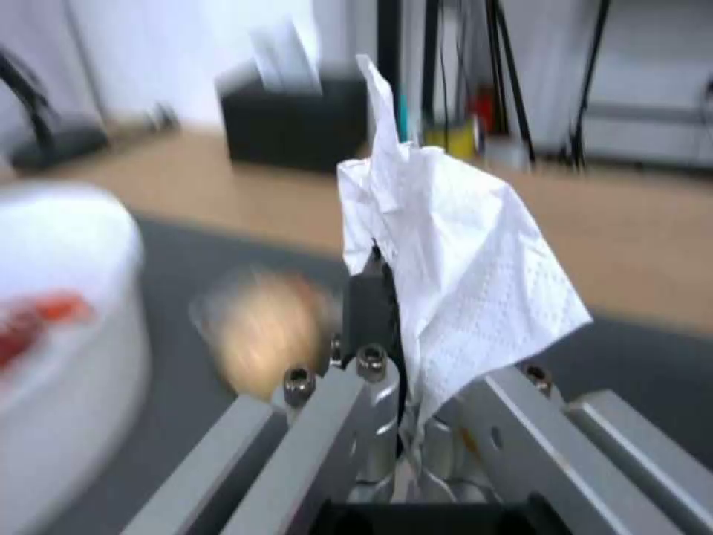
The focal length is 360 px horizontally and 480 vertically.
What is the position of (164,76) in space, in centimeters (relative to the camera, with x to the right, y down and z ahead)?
(-39.5, -29.4, 73.5)

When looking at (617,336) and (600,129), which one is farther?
(600,129)

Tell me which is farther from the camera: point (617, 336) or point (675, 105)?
point (675, 105)

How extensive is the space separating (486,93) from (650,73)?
956 mm

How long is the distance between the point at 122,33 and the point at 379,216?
0.838 m

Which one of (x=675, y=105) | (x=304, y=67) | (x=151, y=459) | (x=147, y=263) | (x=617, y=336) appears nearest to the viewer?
(x=151, y=459)

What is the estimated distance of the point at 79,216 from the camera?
0.334 m

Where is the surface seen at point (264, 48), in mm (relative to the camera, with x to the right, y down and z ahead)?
(-146, -257, 565)

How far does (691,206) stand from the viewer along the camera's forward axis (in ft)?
1.525

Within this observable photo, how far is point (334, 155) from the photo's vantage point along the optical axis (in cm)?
53.8

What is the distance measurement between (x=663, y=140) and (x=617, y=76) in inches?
17.41

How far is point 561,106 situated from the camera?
2.478 m

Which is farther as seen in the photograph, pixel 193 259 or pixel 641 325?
pixel 193 259

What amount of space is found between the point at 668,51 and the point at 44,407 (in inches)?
118.35

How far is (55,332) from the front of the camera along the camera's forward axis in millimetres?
328

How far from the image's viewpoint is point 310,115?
0.522 metres

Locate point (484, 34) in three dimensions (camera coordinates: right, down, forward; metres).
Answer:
(0.822, -1.139, 2.347)

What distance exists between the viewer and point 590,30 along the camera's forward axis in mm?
2245

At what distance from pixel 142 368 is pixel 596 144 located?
2.939 m

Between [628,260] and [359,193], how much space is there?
386mm

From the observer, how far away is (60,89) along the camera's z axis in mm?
767

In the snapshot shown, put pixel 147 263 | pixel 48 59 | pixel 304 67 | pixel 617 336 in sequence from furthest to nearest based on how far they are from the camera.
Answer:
pixel 48 59 → pixel 304 67 → pixel 147 263 → pixel 617 336

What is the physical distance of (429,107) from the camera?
49.94 inches
